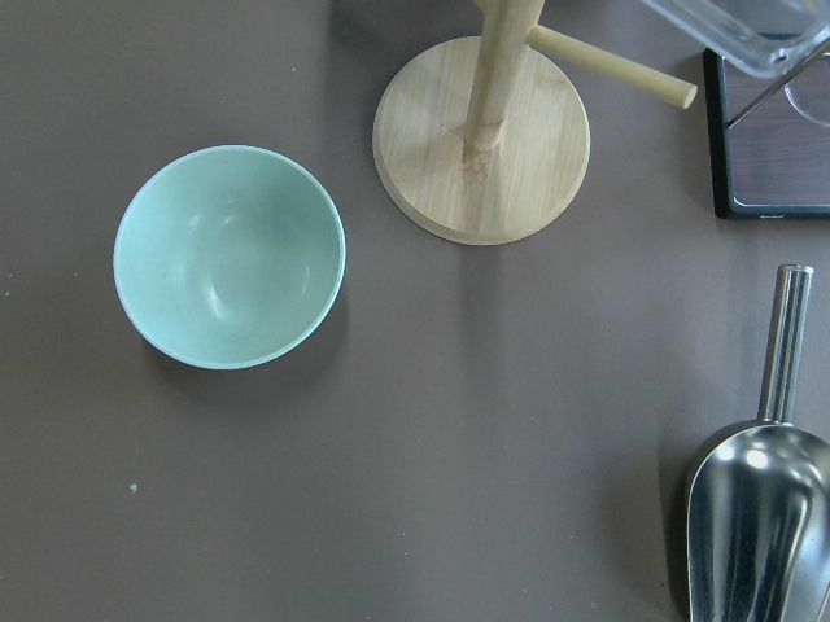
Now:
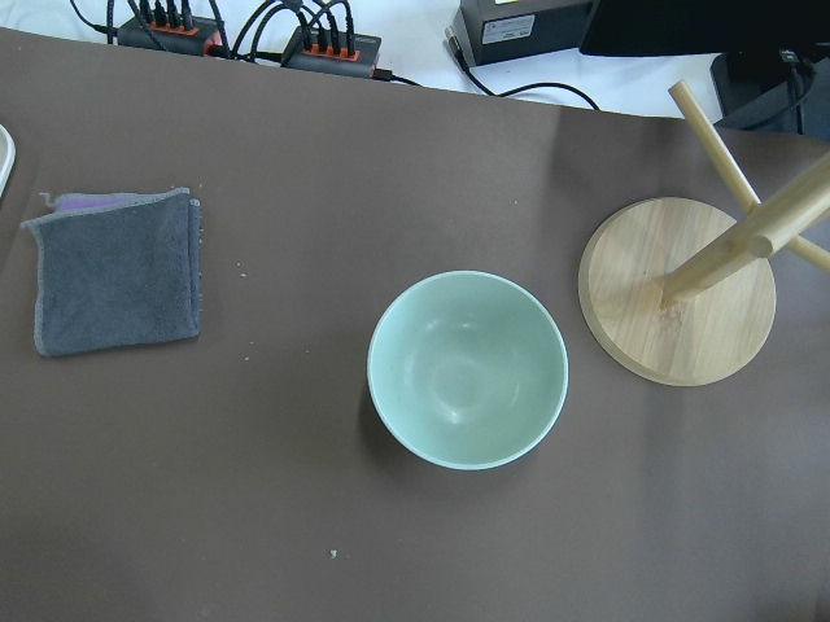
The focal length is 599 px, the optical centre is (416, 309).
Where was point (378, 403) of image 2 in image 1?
[133, 315]
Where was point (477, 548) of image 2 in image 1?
[293, 454]
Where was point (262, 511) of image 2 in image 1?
[49, 456]
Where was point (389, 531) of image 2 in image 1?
[194, 454]
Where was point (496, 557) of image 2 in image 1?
[314, 460]
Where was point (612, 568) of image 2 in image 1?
[440, 449]
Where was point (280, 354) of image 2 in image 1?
[45, 282]
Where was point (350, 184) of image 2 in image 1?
[101, 77]
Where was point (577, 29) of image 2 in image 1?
out of view
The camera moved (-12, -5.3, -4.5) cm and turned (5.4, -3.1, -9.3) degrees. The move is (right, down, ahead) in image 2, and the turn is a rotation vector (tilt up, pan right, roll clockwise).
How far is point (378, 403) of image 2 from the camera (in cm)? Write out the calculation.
In image 1: (133, 315)
Lens distortion: small
Corrected for the turn = (133, 315) rotated by (-5.4, 3.1, 9.3) degrees = (169, 328)
Shift in x = 169 − 378 = -209 px
Pixels from centre = 169 − 416 = -247 px
Depth = (focal length × move right − pixels from centre × move ahead) / shift = (599 × (-12) − (-247) × (-4.5)) / (-209) = (-7188 − 1111.5) / (-209) = -8299.5 / (-209) = 39.7 cm
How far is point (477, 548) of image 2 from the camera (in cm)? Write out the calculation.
In image 1: (293, 454)
Lens distortion: small
Corrected for the turn = (293, 454) rotated by (-5.4, 3.1, 9.3) degrees = (297, 493)
Shift in x = 297 − 477 = -180 px
Pixels from centre = 297 − 416 = -119 px
Depth = (focal length × move right − pixels from centre × move ahead) / shift = (599 × (-12) − (-119) × (-4.5)) / (-180) = (-7188 − 535.5) / (-180) = -7723.5 / (-180) = 42.9 cm
